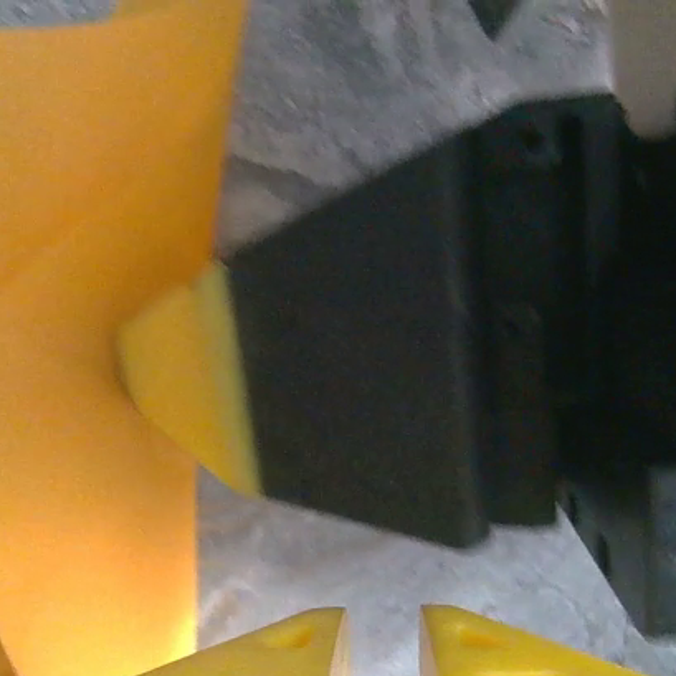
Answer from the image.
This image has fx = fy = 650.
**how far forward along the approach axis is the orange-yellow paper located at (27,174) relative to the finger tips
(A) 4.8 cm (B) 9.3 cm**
A

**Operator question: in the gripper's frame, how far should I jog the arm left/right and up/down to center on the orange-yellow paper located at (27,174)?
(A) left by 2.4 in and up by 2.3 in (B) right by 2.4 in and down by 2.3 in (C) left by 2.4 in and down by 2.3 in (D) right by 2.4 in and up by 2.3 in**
A

